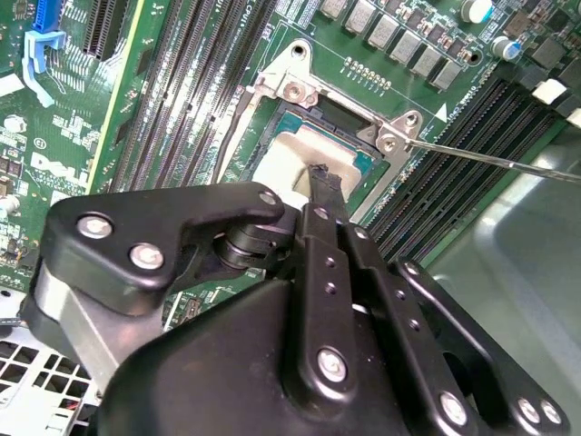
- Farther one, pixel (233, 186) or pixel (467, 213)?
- pixel (467, 213)
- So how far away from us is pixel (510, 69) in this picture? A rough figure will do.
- ~14 centimetres
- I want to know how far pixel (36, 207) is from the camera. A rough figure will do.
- ~18 centimetres
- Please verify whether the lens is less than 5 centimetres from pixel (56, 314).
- no
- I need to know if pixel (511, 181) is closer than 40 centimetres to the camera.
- yes
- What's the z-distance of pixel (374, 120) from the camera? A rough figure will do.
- ~15 centimetres
